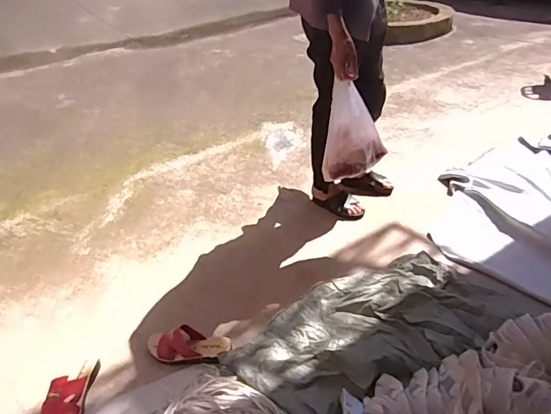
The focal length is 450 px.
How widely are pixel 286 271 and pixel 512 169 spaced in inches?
46.64

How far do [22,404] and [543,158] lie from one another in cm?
220.1

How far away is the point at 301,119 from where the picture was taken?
2535 millimetres

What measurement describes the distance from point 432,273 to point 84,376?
3.302 ft

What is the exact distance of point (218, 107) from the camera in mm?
2755

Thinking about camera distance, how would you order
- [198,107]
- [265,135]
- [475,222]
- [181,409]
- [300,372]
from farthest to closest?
[198,107] → [265,135] → [475,222] → [300,372] → [181,409]

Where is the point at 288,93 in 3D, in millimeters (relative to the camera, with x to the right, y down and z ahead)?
(86, -730, 2875)

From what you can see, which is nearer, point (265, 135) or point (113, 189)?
point (113, 189)

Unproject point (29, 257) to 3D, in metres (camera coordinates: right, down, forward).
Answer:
(-0.873, 0.180, 1.584)

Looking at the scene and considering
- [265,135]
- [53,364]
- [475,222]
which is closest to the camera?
[53,364]

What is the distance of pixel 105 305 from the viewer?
1.360 meters

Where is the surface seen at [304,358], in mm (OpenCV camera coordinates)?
(72, 381, 1120)

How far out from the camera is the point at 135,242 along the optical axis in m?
1.610

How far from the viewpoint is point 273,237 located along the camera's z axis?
62.72 inches

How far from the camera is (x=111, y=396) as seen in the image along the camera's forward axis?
110.0 centimetres

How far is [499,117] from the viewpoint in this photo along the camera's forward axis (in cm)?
245.7

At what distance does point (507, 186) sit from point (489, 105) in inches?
39.29

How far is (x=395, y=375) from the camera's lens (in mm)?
1053

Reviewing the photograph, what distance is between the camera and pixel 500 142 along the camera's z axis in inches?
85.18

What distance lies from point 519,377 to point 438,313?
366 mm

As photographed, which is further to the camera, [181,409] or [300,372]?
[300,372]

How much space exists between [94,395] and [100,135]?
166.1 centimetres
